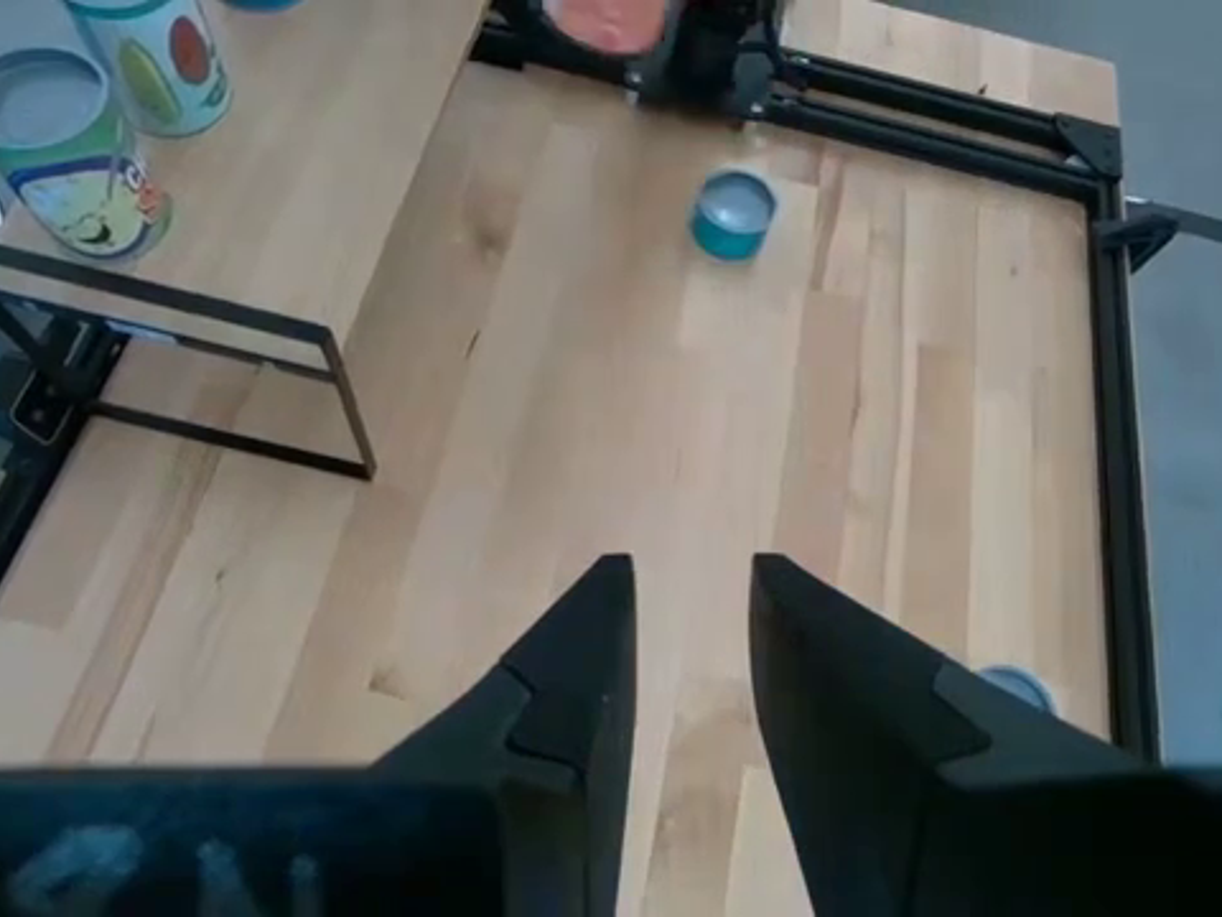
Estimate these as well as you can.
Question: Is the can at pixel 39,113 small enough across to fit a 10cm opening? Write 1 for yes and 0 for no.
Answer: 1

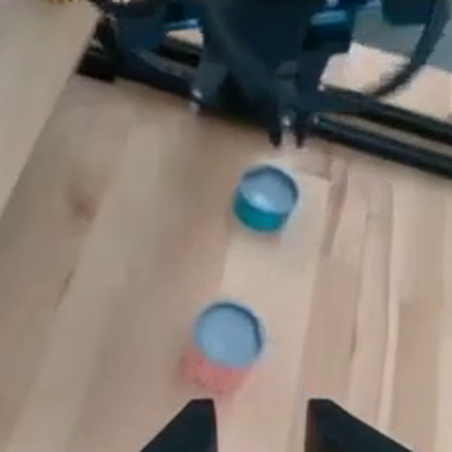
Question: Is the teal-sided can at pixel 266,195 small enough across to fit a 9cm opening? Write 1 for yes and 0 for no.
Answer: 1

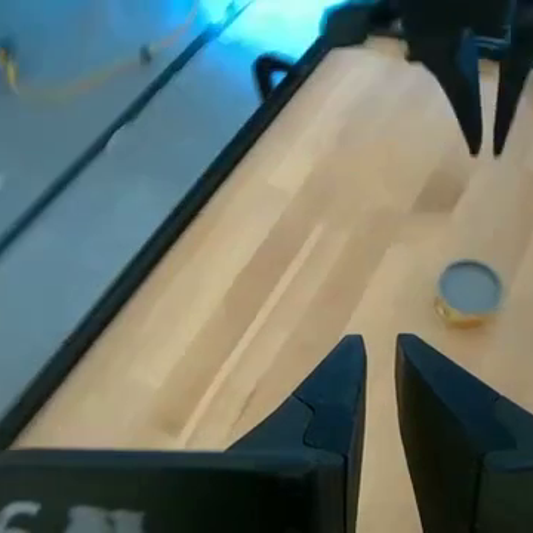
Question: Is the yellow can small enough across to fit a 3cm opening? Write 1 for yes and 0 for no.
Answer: 0

